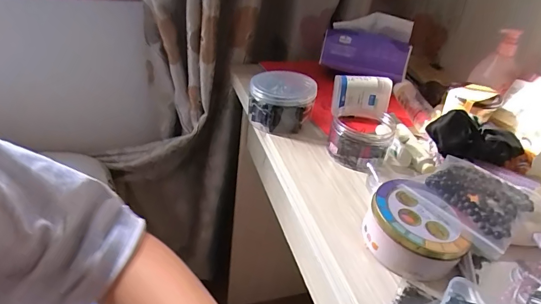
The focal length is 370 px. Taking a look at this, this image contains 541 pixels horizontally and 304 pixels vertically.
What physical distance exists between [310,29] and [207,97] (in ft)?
1.126

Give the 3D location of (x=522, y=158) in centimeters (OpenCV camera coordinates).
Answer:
(34.6, 0.9, 51.3)

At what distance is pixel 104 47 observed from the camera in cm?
86.5

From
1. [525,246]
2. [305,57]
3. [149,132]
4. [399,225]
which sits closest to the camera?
[399,225]

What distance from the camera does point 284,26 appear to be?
2.989 feet

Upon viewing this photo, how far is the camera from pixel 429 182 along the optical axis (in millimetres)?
391

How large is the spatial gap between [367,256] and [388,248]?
0.098 ft

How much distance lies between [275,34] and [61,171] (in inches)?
31.41

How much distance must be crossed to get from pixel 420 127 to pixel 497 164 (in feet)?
0.389

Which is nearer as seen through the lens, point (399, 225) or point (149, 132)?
point (399, 225)

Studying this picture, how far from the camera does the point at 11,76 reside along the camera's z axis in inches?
36.73

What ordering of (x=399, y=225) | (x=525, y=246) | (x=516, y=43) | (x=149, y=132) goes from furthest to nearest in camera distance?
(x=149, y=132)
(x=516, y=43)
(x=525, y=246)
(x=399, y=225)

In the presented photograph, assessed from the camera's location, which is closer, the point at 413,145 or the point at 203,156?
the point at 413,145

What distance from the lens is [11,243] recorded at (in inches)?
8.83

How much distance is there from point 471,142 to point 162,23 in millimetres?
561

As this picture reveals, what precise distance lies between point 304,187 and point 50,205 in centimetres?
27.8

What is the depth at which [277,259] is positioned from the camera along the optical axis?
2.849 feet

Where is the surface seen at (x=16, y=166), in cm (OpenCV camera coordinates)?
(-16.1, 0.9, 23.7)

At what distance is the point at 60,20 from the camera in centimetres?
87.4

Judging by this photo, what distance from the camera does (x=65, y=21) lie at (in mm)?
869

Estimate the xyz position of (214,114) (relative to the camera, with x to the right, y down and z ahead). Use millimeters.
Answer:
(-123, -84, 829)

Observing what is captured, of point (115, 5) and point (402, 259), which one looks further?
point (115, 5)

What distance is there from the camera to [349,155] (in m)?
0.495
